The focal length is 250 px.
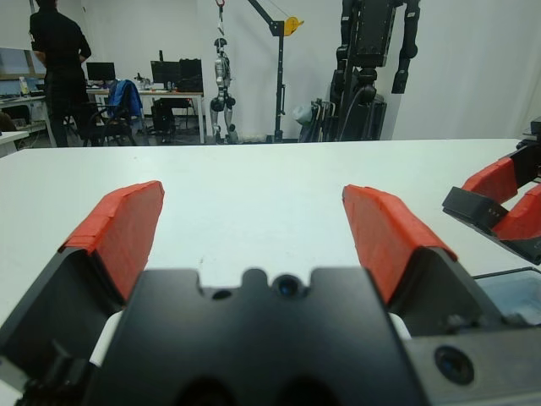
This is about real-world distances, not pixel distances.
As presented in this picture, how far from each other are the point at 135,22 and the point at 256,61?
2103 mm

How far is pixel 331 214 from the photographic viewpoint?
0.349 m

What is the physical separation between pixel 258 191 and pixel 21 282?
31.3cm

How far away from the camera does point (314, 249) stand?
0.271 metres

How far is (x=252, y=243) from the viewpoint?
0.283 m

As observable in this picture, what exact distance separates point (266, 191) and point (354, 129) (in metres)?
1.525

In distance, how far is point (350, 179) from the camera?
483 mm

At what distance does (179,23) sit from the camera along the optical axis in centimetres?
340.8

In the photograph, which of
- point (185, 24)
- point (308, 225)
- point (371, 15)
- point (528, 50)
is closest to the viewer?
point (308, 225)

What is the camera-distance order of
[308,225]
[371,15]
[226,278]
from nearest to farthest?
[226,278] < [308,225] < [371,15]

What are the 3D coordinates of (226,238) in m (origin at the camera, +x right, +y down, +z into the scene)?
(-0.033, 0.029, 0.292)

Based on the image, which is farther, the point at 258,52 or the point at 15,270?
the point at 258,52

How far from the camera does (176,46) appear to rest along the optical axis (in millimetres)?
3535

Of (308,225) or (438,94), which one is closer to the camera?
(308,225)

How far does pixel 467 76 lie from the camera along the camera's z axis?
2140mm

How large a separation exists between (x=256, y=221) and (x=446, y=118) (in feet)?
9.108

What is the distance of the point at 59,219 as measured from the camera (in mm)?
341

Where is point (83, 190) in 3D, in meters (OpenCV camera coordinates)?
(-0.297, -0.040, 0.437)

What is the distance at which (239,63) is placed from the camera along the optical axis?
2.702m

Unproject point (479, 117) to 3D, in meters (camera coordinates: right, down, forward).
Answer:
(2.029, -0.867, 2.259)

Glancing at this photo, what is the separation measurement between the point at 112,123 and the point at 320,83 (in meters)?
2.228

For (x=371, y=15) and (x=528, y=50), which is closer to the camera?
(x=371, y=15)

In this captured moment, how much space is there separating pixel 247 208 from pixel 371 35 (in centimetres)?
171.2
